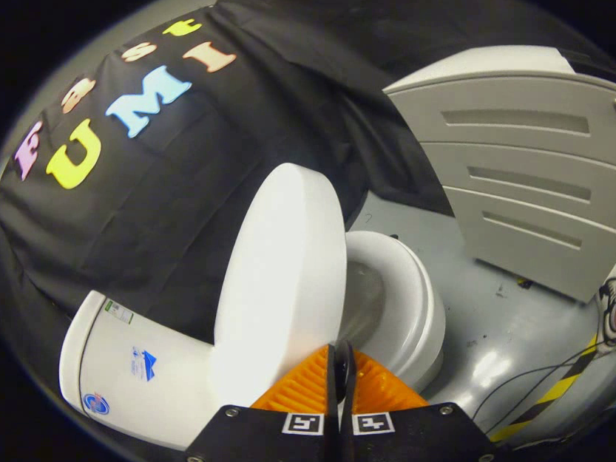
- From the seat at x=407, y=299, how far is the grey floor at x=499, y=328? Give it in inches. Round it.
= 17
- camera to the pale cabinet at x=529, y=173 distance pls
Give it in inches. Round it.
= 9
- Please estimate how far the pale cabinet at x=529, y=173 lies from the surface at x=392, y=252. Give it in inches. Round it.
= 10
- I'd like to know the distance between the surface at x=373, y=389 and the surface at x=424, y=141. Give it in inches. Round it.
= 17
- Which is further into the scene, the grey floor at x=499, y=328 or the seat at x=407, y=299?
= grey floor
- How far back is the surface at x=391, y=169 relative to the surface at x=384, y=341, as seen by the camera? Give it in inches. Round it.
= 34
